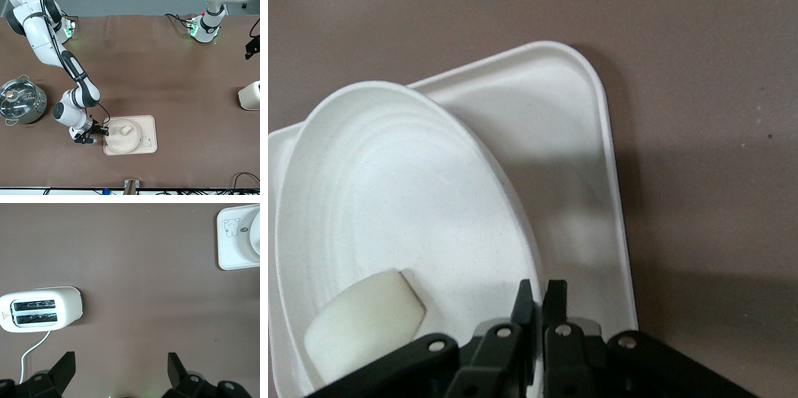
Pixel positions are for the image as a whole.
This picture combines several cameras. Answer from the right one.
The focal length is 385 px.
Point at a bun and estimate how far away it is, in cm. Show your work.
Location: (361, 324)
Edge pixels: (307, 352), (416, 295)
Span in pixels = √((416 - 307)² + (352 - 295)²) = 123 px
True span ≈ 6.8 cm
Depth = focal length × true span / span in pixels = 385 × 6.8 / 123 = 21.3 cm
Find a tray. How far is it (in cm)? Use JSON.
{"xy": [576, 180], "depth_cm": 18.6}
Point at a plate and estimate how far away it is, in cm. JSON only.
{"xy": [399, 209], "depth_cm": 20.9}
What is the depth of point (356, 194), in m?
0.23
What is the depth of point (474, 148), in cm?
17.3
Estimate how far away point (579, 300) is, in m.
0.19
